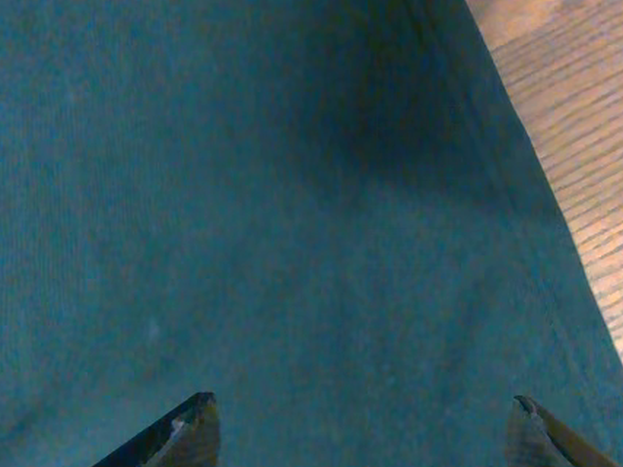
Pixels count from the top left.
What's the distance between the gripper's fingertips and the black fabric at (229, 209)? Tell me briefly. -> 12.1 centimeters from the fingertips.
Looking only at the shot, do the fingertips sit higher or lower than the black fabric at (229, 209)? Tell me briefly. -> The fingertips are lower in the shot.
